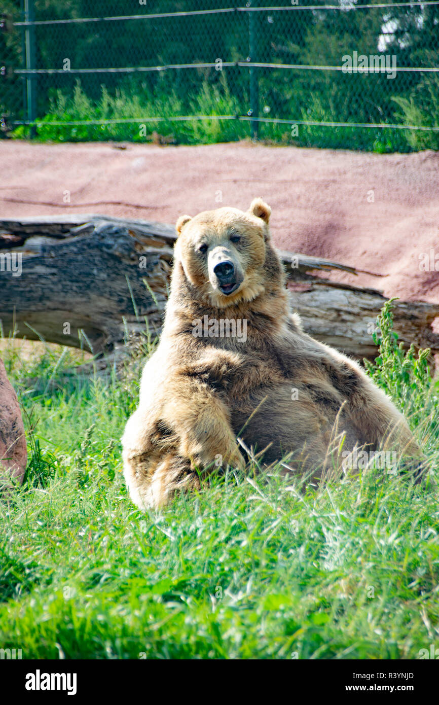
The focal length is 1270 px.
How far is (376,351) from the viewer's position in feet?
40.2

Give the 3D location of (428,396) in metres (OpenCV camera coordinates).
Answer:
(1.62, 0.34, 9.81)

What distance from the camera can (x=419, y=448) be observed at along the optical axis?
761 cm

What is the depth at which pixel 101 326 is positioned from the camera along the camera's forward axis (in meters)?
13.5

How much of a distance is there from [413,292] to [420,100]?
27.9ft

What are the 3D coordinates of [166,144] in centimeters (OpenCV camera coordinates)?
(-98, -381, 2316)

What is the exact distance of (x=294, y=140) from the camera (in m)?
21.2

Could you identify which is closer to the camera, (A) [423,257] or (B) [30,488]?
(B) [30,488]

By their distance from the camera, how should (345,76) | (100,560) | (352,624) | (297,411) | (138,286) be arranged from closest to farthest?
(352,624), (100,560), (297,411), (138,286), (345,76)

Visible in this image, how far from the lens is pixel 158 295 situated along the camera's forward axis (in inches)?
501

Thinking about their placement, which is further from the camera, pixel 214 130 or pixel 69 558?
pixel 214 130

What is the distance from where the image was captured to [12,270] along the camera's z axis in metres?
12.8

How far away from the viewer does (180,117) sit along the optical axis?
23500mm

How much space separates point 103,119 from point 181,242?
17.6 m

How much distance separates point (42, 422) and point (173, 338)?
3.78 metres

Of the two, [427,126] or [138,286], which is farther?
[427,126]

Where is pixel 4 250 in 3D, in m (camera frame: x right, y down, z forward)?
(-2.17, -1.03, 12.77)

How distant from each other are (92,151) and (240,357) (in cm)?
1561

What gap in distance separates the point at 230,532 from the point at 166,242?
7.10 m

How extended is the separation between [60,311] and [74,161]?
892cm

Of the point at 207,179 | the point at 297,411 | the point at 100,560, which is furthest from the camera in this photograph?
the point at 207,179

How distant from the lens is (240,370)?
7.14 metres
